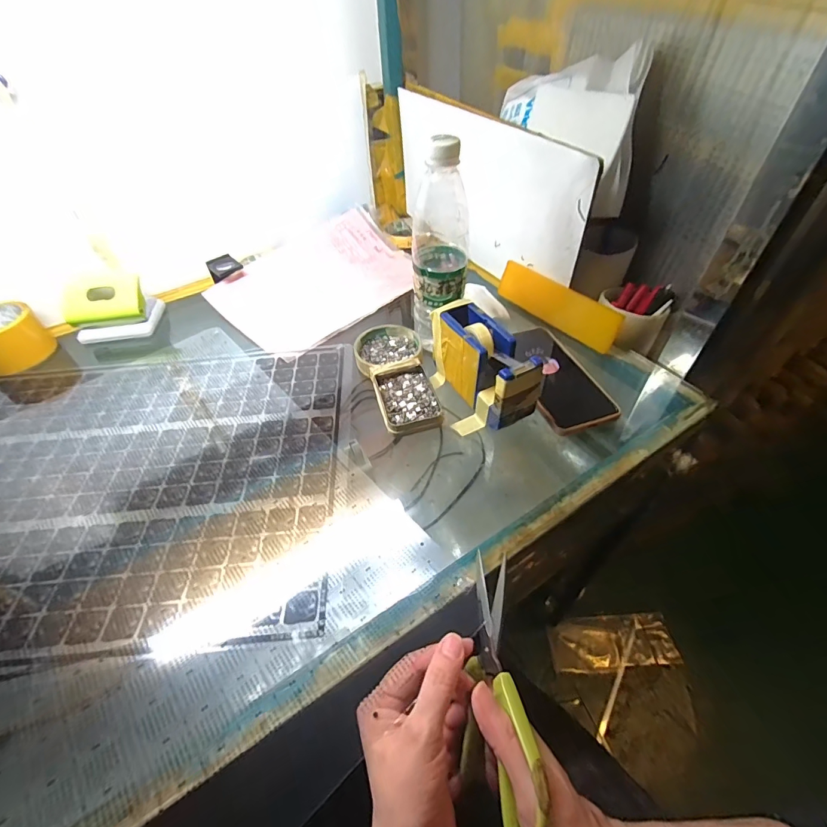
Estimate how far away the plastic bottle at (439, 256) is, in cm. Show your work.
Endpoints: (432, 136), (431, 351)
Real size ≈ 23.8 cm
Size in the image = √((432 - 431)² + (351 - 136)²) = 215 px
Focal length ≈ 400 px
Depth = focal length · real size / size in the image = 400 · 23.8 / 215 = 44.3 cm
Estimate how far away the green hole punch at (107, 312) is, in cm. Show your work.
Endpoints: (61, 306), (165, 306)
Real size ≈ 14.6 cm
Size in the image = 165 - 61 = 104 px
Depth = focal length · real size / size in the image = 400 · 14.6 / 104 = 56.2 cm
